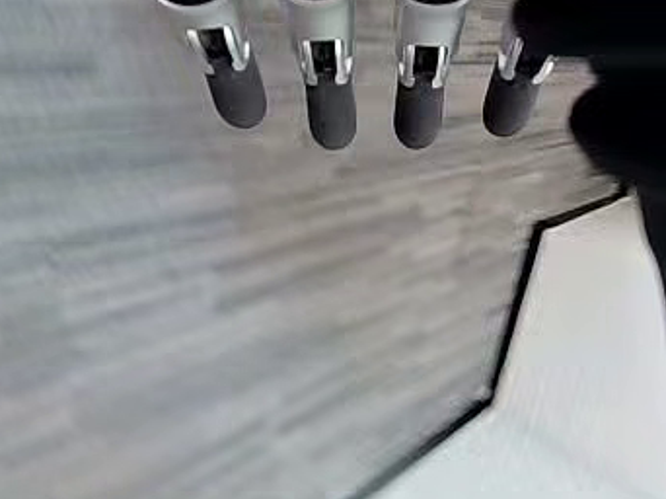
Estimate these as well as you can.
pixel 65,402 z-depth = 75.2 centimetres
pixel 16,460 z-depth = 74.4 centimetres
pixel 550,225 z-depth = 140.6 centimetres
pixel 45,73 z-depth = 58.3 centimetres
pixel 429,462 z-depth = 141.5 centimetres
